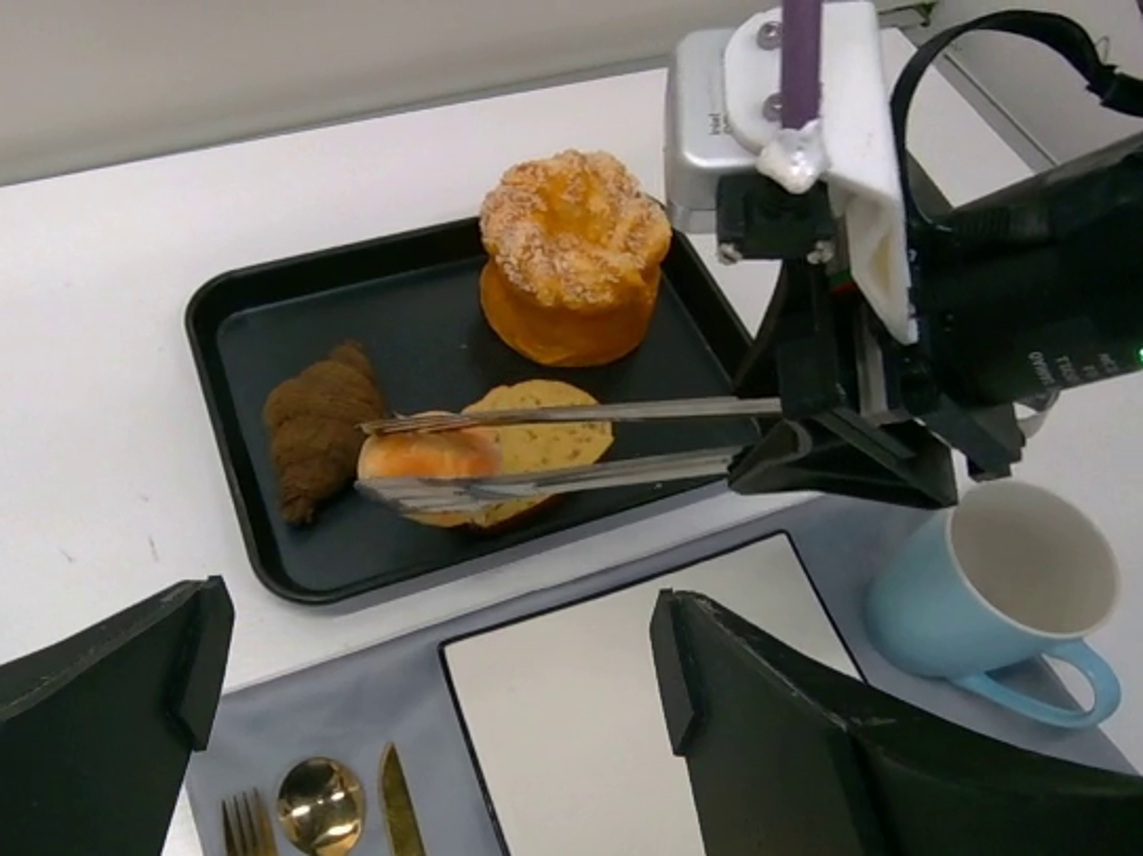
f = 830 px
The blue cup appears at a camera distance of 427 millimetres.
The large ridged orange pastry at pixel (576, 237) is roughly 103 millimetres across.
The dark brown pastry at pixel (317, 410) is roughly 71 millimetres across.
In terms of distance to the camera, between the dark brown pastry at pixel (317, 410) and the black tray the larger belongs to the black tray.
